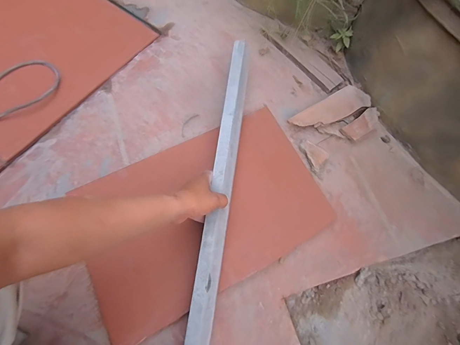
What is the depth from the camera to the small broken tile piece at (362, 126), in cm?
67.7
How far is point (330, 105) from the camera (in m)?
0.663
